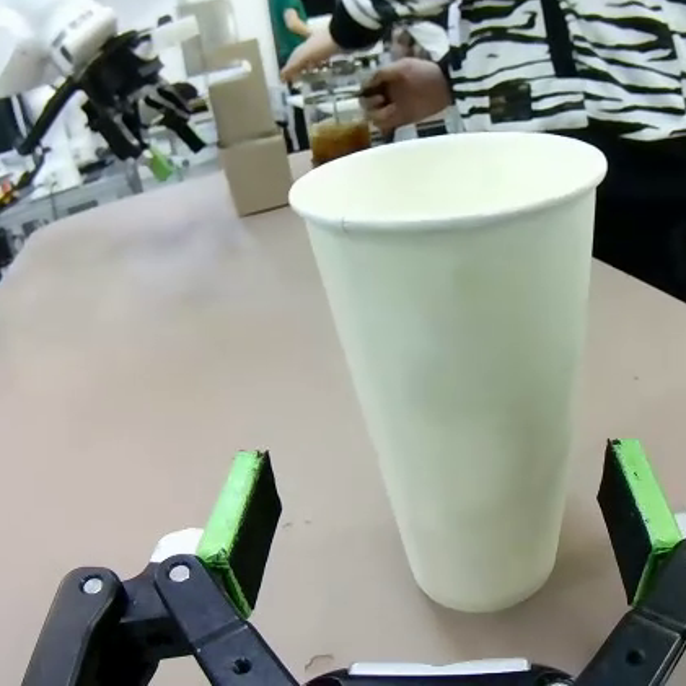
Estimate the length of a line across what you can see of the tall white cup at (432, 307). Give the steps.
True size ≈ 15.1 cm
Edge pixels: (404, 548), (453, 136)
Size in the image = √((453 − 404)² + (548 − 136)²) = 415 px
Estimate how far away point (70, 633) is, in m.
0.077
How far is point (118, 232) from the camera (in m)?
0.791
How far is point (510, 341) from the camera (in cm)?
14.5
